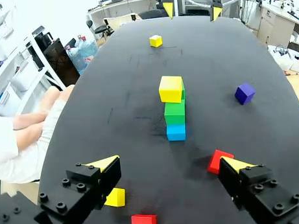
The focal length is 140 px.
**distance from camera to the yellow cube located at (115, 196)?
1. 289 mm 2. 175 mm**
2

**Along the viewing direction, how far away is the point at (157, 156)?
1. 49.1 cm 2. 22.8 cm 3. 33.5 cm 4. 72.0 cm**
2

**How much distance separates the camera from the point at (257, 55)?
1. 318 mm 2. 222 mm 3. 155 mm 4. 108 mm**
1

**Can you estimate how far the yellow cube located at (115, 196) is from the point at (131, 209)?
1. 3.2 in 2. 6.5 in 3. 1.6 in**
3

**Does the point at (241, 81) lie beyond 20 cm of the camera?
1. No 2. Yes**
2

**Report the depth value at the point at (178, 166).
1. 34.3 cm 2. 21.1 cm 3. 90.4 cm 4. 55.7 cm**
2

